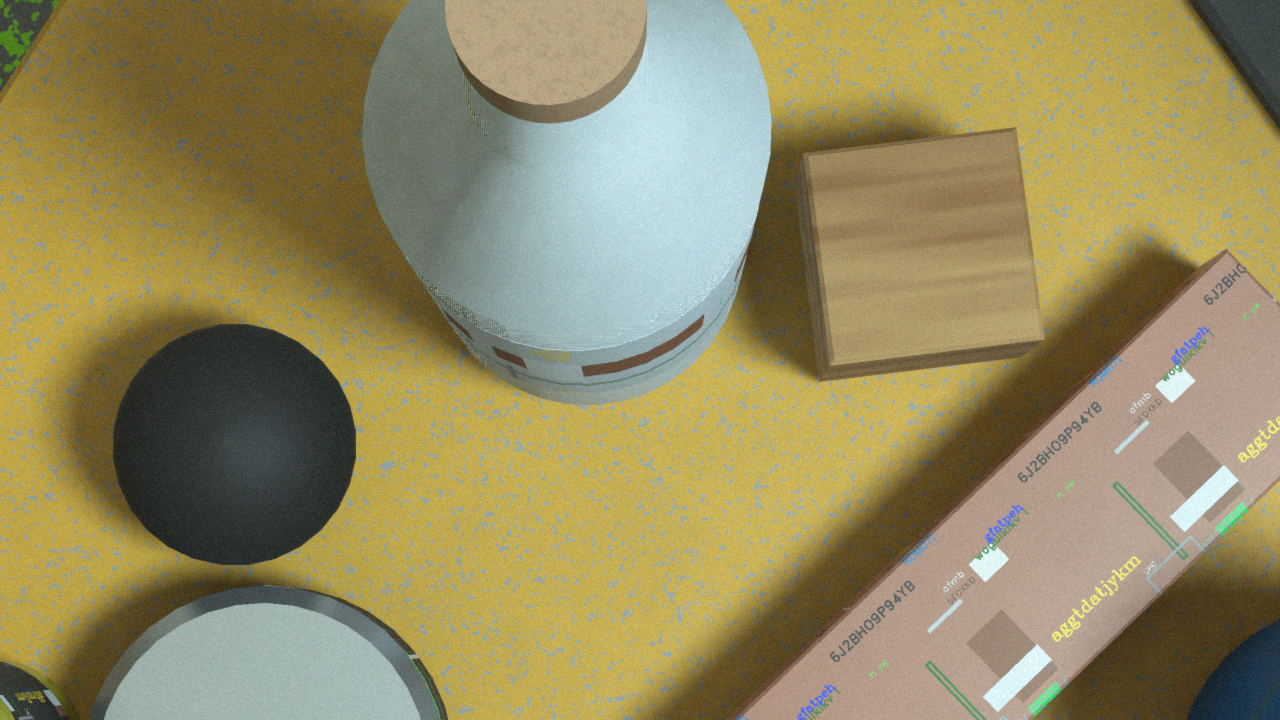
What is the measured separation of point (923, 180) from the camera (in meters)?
0.711

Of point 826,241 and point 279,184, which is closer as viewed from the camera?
point 826,241

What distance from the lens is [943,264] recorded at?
0.709 meters

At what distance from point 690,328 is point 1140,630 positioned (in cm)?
16.7

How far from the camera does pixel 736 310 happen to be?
758 millimetres

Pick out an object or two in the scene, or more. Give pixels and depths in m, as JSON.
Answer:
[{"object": "ball", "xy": [234, 444], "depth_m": 0.699}, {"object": "bottle", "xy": [572, 180], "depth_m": 0.524}]

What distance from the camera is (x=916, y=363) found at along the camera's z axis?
73.4 centimetres

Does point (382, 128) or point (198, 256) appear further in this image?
point (198, 256)

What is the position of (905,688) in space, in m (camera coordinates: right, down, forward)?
(0.061, 0.076, 0.714)

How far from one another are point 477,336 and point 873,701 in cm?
14.1

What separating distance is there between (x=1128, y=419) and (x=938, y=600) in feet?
0.200

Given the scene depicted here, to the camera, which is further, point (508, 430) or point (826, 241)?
point (508, 430)

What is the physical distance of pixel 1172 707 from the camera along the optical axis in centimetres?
75.0

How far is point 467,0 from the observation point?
18.11 inches

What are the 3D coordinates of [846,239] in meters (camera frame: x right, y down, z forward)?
(0.047, -0.028, 0.710)

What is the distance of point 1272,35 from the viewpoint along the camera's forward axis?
754 mm

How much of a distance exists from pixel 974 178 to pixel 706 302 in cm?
11.3

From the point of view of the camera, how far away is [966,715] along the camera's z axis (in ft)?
2.339
